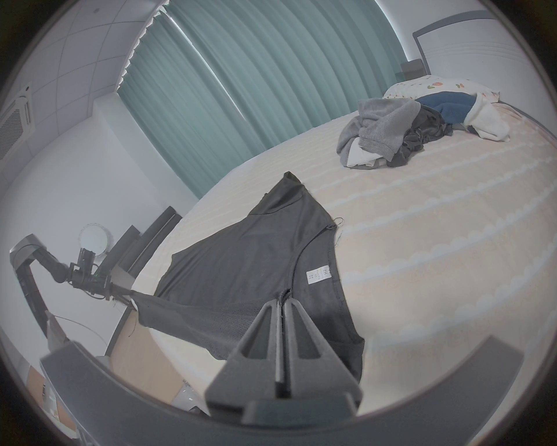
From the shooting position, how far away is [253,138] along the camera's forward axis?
1.55m

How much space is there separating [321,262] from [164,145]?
2.72 m

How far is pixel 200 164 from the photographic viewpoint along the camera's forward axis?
1999 mm

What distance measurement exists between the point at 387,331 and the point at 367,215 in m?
0.17

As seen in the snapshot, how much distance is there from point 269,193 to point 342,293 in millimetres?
299

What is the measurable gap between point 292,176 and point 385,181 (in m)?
0.21

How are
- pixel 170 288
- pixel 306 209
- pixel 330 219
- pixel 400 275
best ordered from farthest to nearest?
pixel 170 288
pixel 306 209
pixel 330 219
pixel 400 275

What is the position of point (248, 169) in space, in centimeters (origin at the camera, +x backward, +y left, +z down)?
(-103.9, 21.7, -38.5)

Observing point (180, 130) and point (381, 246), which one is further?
point (180, 130)

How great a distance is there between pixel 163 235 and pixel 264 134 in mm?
1977

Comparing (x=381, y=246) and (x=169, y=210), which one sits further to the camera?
(x=169, y=210)

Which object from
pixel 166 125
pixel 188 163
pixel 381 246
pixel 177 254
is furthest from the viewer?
pixel 188 163

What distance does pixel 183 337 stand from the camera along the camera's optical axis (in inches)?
7.77

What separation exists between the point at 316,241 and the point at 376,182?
17.5 cm

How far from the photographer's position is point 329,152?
497 mm

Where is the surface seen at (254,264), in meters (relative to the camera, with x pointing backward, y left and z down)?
(-0.273, 0.044, 0.076)

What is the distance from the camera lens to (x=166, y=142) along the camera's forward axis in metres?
1.76

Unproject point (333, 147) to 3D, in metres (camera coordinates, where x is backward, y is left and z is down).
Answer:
(-0.510, -0.206, -0.282)

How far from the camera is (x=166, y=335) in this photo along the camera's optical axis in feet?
0.73

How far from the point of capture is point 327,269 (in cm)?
19.0

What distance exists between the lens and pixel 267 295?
206mm

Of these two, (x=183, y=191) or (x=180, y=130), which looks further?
(x=183, y=191)

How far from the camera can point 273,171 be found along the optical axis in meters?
0.65
